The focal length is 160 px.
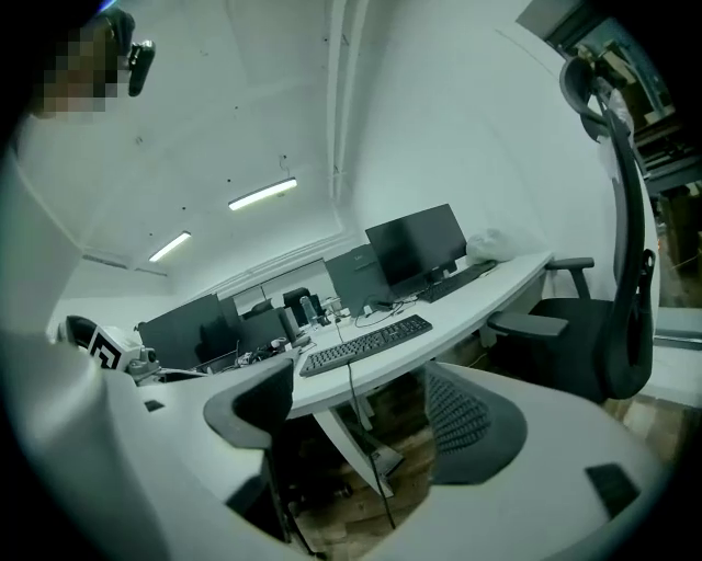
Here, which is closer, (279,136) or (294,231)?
(279,136)

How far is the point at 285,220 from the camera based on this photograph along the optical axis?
3.44 m

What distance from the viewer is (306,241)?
3578 mm

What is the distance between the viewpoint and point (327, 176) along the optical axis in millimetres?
3161

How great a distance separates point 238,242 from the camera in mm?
3250

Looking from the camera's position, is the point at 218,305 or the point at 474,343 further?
the point at 474,343

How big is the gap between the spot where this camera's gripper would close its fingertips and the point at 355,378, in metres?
0.34

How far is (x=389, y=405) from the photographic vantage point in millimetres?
1090

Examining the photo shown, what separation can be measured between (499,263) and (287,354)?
4.032ft

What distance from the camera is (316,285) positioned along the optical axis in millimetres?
4153

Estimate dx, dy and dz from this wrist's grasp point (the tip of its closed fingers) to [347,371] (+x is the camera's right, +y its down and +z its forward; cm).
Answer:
(-0.9, 20.6, 32.6)

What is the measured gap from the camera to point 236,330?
893 mm

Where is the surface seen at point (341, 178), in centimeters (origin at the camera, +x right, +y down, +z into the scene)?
(-21.7, -196.1, 288.0)

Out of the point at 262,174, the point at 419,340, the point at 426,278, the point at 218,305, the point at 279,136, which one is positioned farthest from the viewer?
the point at 262,174

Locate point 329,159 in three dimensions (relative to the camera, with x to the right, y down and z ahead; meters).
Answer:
(-0.375, -1.943, 2.306)

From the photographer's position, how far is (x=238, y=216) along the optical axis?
3.19 metres

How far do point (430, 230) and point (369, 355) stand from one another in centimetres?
83.2

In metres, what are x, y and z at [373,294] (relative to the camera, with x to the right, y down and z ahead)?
(0.123, 0.084, 0.986)

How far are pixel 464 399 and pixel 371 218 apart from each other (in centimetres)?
314.9

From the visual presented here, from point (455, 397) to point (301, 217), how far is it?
12.926 ft

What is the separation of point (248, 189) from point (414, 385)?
406.2 cm

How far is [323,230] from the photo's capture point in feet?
11.97

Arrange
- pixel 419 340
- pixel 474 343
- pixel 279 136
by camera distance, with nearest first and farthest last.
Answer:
1. pixel 419 340
2. pixel 474 343
3. pixel 279 136

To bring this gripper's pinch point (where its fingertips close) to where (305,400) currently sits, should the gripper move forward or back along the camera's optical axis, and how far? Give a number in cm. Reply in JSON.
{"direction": "forward", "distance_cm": 25.8}

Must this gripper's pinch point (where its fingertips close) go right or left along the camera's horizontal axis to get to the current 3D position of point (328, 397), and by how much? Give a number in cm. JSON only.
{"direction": "left", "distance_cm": 5.5}

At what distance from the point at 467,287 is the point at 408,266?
0.34 m
